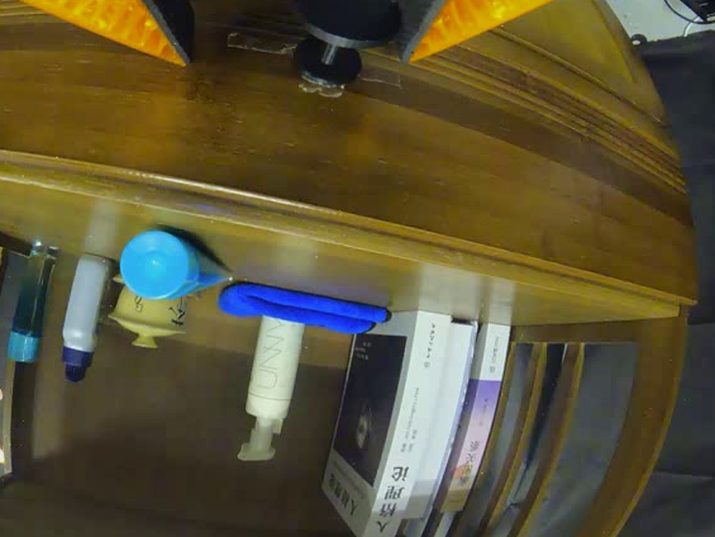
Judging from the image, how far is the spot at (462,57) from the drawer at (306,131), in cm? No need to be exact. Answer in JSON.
{"estimate_cm": 9}
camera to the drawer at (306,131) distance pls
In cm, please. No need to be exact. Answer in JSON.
{"estimate_cm": 14}
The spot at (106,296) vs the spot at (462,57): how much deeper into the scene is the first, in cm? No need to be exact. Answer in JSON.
{"estimate_cm": 19}
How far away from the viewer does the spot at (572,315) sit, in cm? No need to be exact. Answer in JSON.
{"estimate_cm": 28}
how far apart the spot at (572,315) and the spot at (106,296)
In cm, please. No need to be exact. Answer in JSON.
{"estimate_cm": 41}
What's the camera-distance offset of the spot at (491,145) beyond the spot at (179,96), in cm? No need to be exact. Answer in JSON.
{"estimate_cm": 3}
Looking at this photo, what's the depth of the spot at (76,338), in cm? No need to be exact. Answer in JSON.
{"estimate_cm": 32}
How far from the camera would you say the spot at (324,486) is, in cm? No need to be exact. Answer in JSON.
{"estimate_cm": 46}
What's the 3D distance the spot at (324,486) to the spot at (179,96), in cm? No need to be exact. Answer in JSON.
{"estimate_cm": 51}
